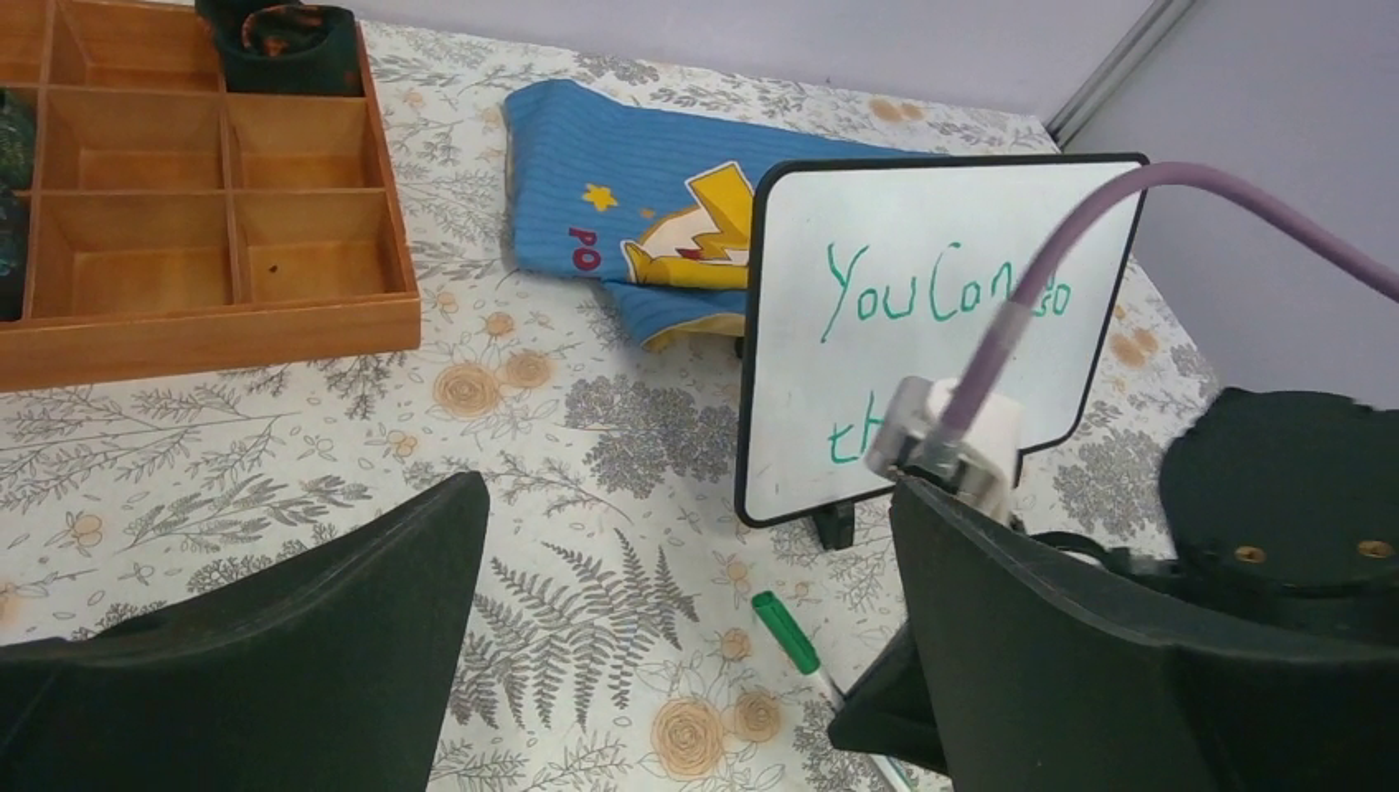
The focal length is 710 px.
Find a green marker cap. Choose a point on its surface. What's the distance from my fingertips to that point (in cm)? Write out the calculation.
Where the fingertips would meet: pixel (692, 493), depth ≈ 14.9 cm
Green marker cap: pixel (769, 606), depth ≈ 40.1 cm
Forward = object depth - fingertip depth = 40.1 - 14.9 = 25.2 cm
Right of the fingertips ≈ 4.0 cm
Down from the fingertips ≈ 9.6 cm
Distance = sqrt(forward^2 + right^2 + down^2) = sqrt(25.2^2 + 4.0^2 + 9.6^2) = 27.3 cm
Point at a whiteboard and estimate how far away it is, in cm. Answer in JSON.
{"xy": [896, 240], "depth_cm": 38.5}
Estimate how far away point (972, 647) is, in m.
0.107
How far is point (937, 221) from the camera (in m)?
0.393
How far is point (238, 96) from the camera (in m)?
0.437
